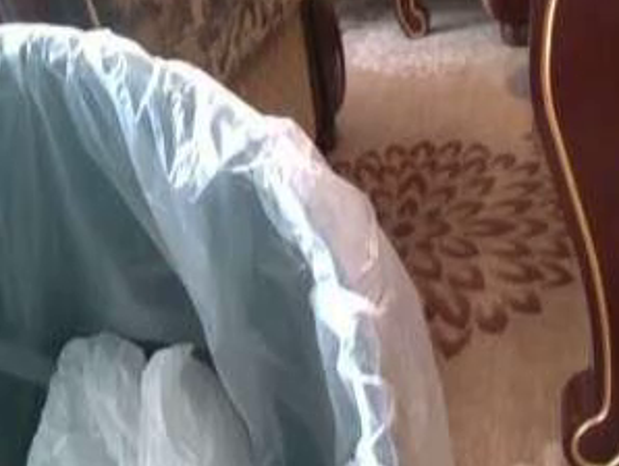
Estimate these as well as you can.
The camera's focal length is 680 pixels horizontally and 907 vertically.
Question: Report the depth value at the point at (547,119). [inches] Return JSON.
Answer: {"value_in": 22.1}

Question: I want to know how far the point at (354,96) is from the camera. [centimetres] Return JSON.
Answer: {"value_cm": 159.2}

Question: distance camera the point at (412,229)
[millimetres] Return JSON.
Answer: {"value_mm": 1104}

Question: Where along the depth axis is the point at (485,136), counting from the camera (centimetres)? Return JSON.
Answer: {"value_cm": 131.1}

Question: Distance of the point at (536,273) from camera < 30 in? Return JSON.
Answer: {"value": false}

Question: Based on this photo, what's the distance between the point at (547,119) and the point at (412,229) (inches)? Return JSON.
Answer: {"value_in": 21.6}

